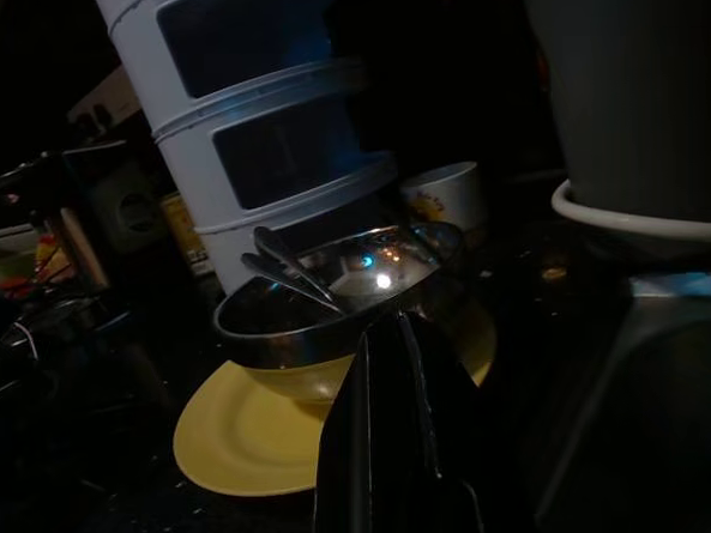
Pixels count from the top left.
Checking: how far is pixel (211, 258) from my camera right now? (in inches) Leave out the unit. 20.0
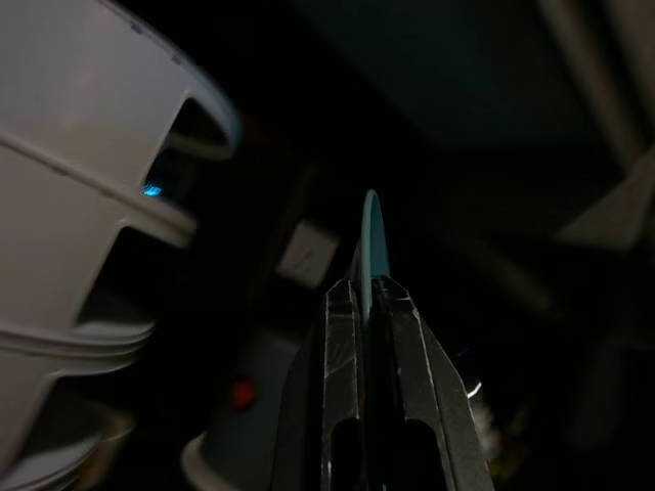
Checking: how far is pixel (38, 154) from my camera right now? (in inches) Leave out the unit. 9.5
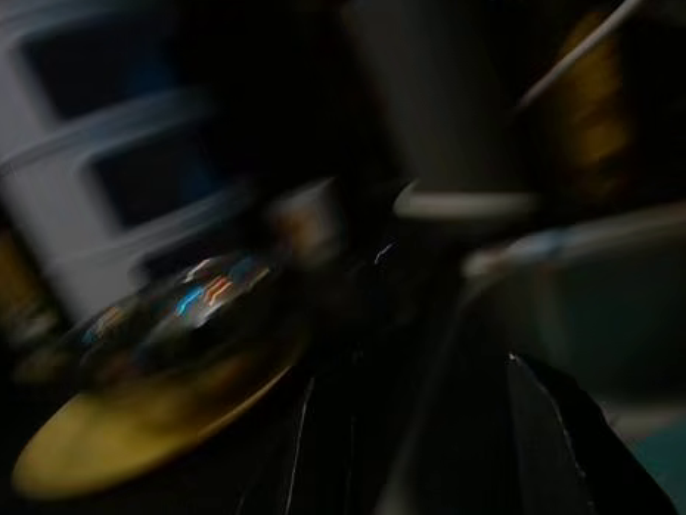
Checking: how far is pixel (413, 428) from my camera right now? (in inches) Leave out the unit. 14.2
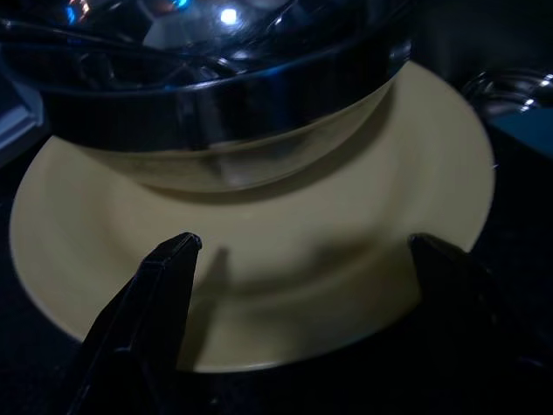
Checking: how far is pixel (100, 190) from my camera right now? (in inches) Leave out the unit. 6.8
